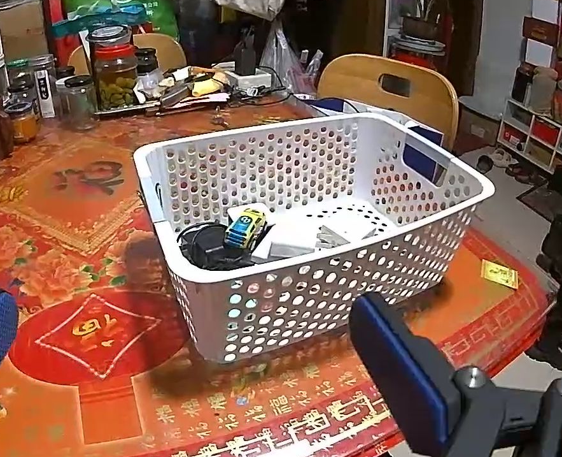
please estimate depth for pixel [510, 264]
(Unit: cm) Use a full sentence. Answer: The estimated depth of pixel [510, 264] from the camera is 46 centimeters.
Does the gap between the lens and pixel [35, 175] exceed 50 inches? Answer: No
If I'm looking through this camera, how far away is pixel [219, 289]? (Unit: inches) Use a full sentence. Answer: The camera is separated from pixel [219, 289] by 10 inches.
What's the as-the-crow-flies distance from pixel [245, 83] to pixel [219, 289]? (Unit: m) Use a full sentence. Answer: The estimated distance from pixel [219, 289] to pixel [245, 83] is 0.79 meters.
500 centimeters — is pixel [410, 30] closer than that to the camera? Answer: Yes
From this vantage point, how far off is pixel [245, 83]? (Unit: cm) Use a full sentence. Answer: Along the camera's viewing axis, pixel [245, 83] is 93 centimeters out.
